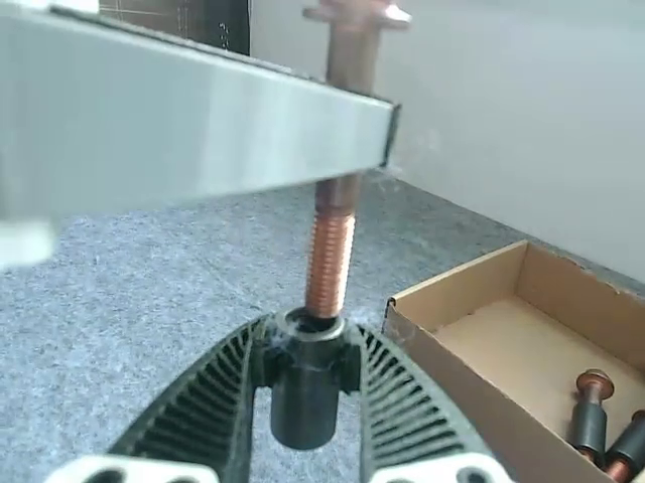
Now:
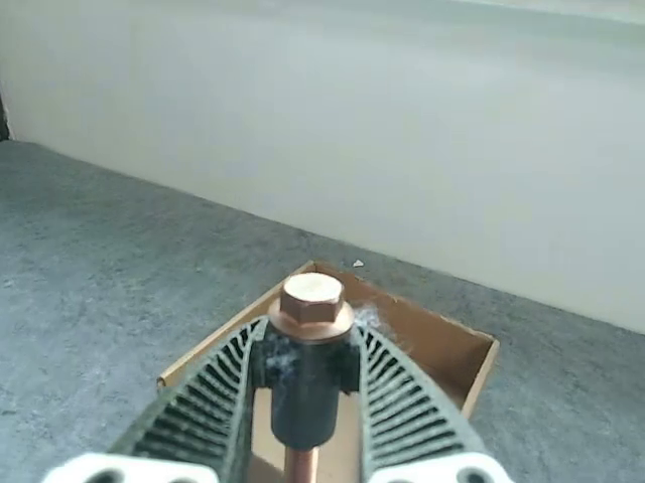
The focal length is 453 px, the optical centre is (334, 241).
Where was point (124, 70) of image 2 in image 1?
hidden
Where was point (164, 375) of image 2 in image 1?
[395, 298]
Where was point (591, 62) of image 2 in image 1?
out of view
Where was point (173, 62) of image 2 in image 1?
[408, 54]
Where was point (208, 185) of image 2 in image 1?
[412, 170]
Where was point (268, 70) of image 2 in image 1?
[502, 63]
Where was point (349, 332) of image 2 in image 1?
on the gripper
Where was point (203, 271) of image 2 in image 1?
[404, 239]
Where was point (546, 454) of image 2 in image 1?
out of view
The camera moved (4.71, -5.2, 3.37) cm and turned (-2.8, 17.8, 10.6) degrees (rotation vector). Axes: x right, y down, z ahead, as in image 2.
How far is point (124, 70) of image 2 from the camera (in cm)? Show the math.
Match in image 1: hidden, so can't triangulate
Depth ≈ 50.5 cm
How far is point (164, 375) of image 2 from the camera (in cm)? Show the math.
Match in image 1: (395, 298)
Lens distortion: small
Corrected for the turn = (395, 298) rotated by (2.8, -17.8, -10.6) degrees = (261, 277)
Shift in y = 277 - 375 = -98 px
Pixels from centre = 277 - 241 = 36 px
Depth = (focal length * move down - pixels from centre * move ahead) / shift = (453 * (-5.2) - 36 * 3.37) / (-98) = (-2355.6 - 121.32) / (-98) = -2476.92 / (-98) = 25.3 cm
